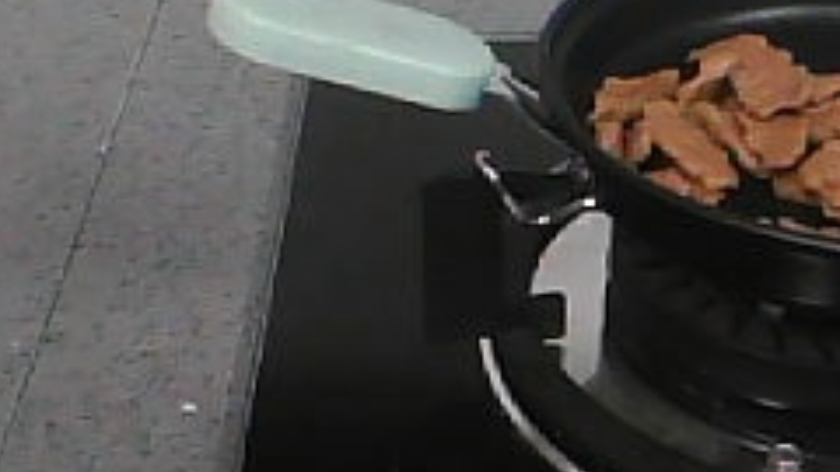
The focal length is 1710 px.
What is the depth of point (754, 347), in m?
0.407
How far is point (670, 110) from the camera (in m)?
0.429
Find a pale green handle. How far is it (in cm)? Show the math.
Location: (292, 22)
Opposite edges: (210, 3), (495, 76)
Apparent size = √((495 - 210)² + (76 - 3)²) = 294 px
Actual size ≈ 6.6 cm
Depth = focal length · actual size / apparent size = 1710 · 6.6 / 294 = 38.4 cm
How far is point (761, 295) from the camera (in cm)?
37.0
